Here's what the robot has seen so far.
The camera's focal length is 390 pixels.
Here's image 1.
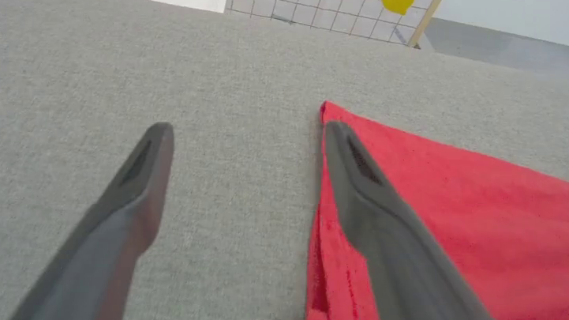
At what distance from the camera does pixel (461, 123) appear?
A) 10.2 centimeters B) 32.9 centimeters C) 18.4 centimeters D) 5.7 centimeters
B
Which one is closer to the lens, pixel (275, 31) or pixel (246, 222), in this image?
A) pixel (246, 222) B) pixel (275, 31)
A
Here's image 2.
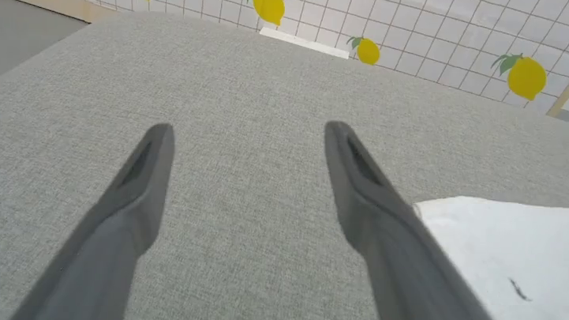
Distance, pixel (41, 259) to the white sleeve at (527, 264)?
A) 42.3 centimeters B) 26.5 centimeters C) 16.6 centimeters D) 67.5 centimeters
B
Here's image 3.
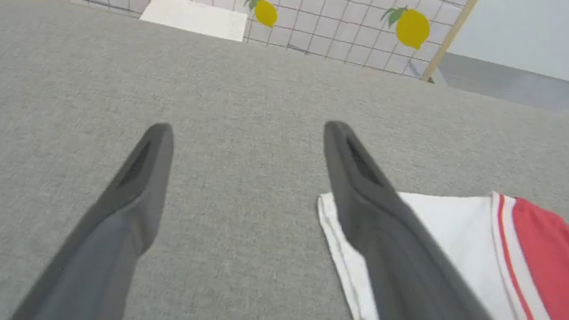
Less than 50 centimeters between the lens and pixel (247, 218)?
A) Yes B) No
A
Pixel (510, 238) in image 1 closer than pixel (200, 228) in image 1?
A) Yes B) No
B
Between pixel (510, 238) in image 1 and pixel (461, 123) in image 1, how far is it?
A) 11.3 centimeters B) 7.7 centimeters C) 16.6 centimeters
A
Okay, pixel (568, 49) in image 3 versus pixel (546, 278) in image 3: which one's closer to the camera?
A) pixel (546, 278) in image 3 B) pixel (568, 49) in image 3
A
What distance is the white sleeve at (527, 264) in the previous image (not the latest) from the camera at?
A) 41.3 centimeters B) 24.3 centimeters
B
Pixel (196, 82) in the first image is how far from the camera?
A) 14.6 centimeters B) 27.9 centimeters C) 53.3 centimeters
B
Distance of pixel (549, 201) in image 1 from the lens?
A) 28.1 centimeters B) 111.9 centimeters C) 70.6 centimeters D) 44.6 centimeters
A
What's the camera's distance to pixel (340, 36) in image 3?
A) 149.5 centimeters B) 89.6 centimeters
B
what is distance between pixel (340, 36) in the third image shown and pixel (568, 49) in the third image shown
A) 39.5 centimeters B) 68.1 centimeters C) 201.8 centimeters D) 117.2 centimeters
B
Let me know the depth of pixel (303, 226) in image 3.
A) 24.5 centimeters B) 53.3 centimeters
A
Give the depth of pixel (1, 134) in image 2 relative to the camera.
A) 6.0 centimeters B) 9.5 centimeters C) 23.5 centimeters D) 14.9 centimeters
C
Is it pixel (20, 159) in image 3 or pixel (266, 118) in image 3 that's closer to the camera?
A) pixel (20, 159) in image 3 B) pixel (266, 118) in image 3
A
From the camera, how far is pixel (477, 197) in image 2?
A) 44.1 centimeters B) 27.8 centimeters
B
